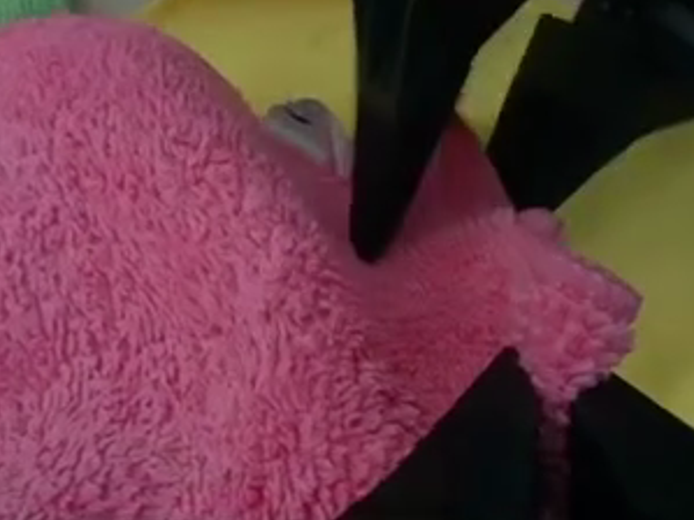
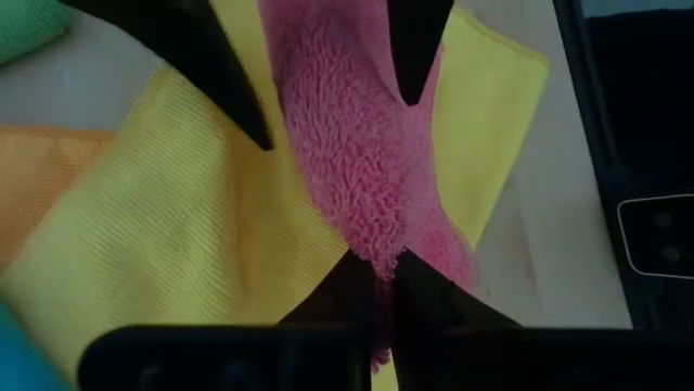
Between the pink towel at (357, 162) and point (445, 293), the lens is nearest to point (445, 293).
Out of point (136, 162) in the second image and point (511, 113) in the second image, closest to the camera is point (136, 162) in the second image.
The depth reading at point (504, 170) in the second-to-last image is 19.1 centimetres.
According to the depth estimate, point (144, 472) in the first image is 14.2 centimetres from the camera.
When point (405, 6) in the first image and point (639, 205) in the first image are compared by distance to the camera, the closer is point (405, 6) in the first image.
